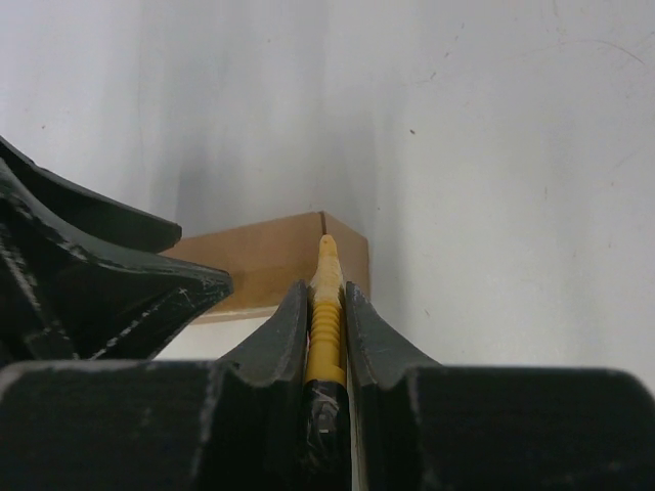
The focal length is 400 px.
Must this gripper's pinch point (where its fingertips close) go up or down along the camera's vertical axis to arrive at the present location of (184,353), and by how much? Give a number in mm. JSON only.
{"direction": "down", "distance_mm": 75}

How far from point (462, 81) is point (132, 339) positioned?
28.9 centimetres

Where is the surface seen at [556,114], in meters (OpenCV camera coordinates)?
(0.160, -0.096, 0.283)

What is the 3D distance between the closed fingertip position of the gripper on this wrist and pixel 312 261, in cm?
7.8

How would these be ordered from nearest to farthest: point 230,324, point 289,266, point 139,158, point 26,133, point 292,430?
point 292,430
point 289,266
point 230,324
point 139,158
point 26,133

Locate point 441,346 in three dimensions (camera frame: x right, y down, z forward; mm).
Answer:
(76, 68, 279)

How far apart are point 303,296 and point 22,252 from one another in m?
0.09

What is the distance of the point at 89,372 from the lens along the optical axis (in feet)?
0.11

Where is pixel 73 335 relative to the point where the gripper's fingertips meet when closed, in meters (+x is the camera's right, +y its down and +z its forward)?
(-0.098, 0.016, 0.001)

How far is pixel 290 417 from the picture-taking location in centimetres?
6.8

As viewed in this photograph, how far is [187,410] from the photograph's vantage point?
0.03 meters

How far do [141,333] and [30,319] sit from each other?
51mm

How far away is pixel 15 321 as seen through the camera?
5.20 inches

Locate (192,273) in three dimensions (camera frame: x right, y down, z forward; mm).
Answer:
(-66, 12, 189)

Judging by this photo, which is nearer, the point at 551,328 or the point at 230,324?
the point at 551,328

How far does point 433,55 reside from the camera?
323mm

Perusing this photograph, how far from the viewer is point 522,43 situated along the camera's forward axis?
301 mm

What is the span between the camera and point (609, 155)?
0.27 metres

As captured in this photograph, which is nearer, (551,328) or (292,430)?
(292,430)

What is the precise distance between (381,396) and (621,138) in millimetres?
305

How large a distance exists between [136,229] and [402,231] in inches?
7.16

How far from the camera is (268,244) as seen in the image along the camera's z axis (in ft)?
0.78

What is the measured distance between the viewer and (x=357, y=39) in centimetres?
34.9

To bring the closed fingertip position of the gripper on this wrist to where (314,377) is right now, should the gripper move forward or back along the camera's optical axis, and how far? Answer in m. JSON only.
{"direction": "back", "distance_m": 0.054}

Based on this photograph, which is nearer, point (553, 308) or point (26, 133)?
point (553, 308)

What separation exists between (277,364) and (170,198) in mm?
348

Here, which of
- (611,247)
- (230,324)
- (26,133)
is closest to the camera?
(611,247)
